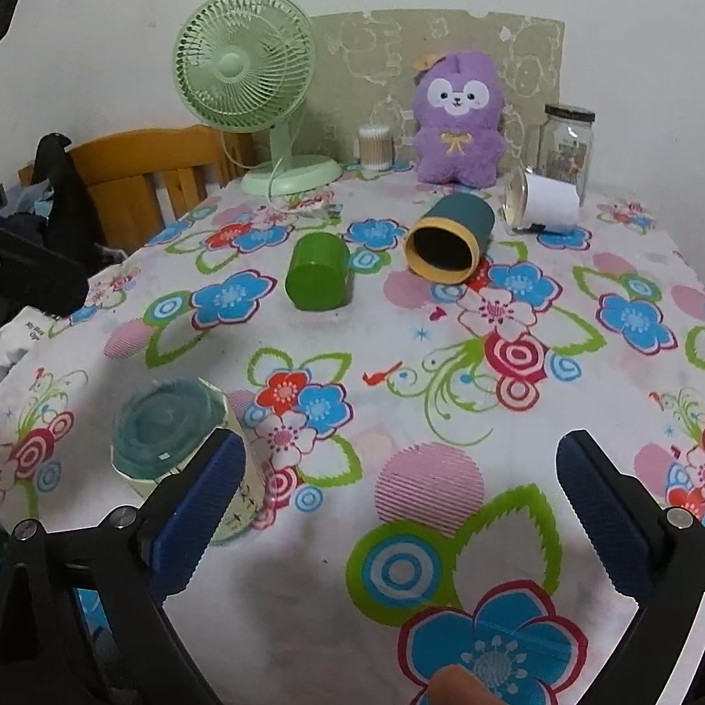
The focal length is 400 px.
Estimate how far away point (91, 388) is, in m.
0.25
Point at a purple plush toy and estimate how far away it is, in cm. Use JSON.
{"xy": [458, 100], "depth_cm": 50.3}
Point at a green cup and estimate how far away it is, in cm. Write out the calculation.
Pixel: (319, 276)
Endpoints: (318, 231), (318, 311)
Size in pixels = 311 - 231 = 80 px
Physical size: about 6.6 cm
Depth = focal length * physical size / size in pixels = 400 * 6.6 / 80 = 33.0 cm
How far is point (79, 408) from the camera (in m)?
0.23
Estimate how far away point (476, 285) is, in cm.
35.1
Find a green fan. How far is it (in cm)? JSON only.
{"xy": [244, 51], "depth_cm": 38.7}
